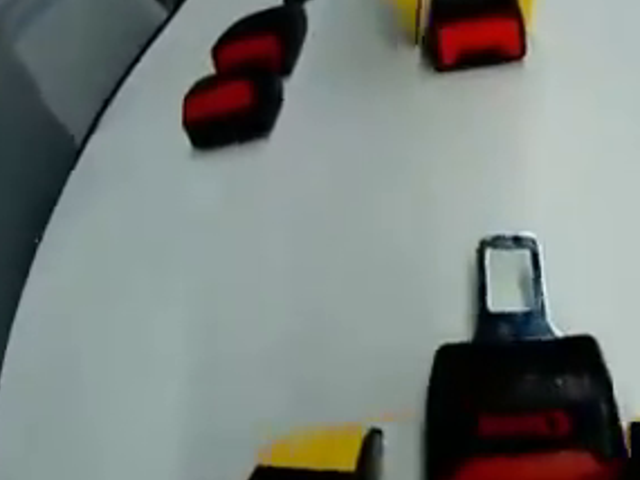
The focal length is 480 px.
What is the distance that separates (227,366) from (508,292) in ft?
0.34

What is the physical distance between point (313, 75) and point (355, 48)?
0.03 metres

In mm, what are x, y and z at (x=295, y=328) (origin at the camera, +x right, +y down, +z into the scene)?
(-10, 31, 168)

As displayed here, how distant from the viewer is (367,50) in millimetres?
274

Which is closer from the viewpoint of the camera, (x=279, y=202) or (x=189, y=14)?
(x=279, y=202)

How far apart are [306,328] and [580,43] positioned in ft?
0.69

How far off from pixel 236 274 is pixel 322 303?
4.3 cm

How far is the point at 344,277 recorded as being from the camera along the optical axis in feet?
0.57

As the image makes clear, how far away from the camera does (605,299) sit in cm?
13.2

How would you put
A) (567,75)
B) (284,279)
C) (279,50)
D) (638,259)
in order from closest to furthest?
(638,259)
(284,279)
(567,75)
(279,50)

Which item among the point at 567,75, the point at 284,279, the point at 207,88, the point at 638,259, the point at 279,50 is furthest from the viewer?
the point at 279,50

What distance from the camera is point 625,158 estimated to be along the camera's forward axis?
163 mm

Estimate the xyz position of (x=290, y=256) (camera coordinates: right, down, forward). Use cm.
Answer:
(-1.2, 0.7, 18.9)

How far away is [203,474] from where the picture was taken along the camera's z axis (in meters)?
0.15

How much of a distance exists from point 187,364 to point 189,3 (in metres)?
0.43

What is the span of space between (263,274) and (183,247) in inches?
1.99

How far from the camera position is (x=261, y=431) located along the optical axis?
0.488 ft

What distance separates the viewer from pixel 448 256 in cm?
16.5

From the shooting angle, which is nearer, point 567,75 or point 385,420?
point 385,420

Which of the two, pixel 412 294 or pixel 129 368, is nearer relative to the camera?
pixel 412 294

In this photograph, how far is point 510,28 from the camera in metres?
0.20

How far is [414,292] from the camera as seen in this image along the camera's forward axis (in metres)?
0.16

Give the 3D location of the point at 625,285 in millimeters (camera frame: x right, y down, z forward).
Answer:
(99, 17, 132)
